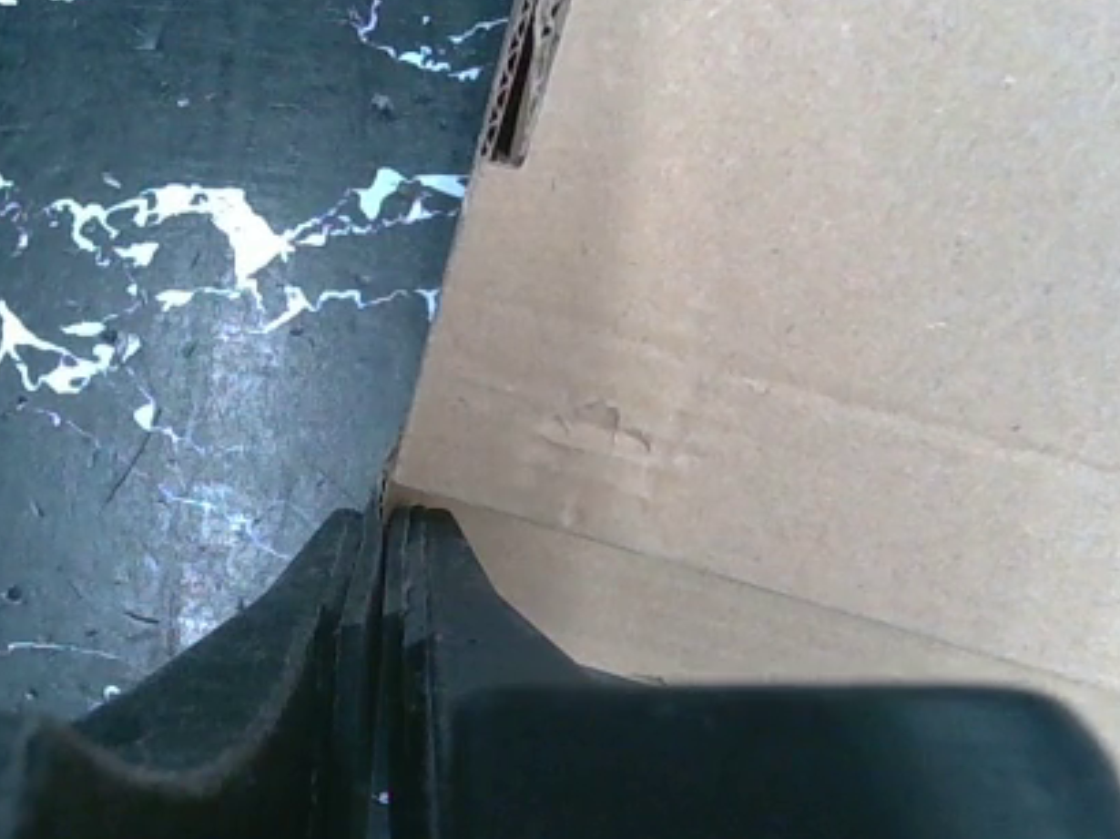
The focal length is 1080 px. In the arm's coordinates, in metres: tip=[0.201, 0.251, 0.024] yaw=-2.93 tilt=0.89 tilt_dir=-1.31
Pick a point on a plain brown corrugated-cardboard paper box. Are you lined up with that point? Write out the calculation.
Plain brown corrugated-cardboard paper box: pixel (779, 460)
Going straight down, the gripper lands at: (386, 530)
Gap right in the image: about 0.052 m
Gap up in the image: about 0.010 m
Image right, in the arm's axes = (cos(yaw), sin(yaw)) = (cos(-2.93), sin(-2.93)) = (-0.978, -0.210)
Image up, in the arm's axes = (-sin(yaw), cos(yaw)) = (0.210, -0.978)
Move = gap right * image right + gap up * image up = 0.052 * (-0.978, -0.210) + 0.010 * (0.210, -0.978) = (-0.049, -0.021) m
Goal = tip + move = (0.201, 0.251) + (-0.049, -0.021) = (0.152, 0.230) m
Distance to move = sqrt((-0.049)^2 + (-0.021)^2) = 0.053 m
Lined up (within 0.02 m)? 0.053 >= 0.02, so no
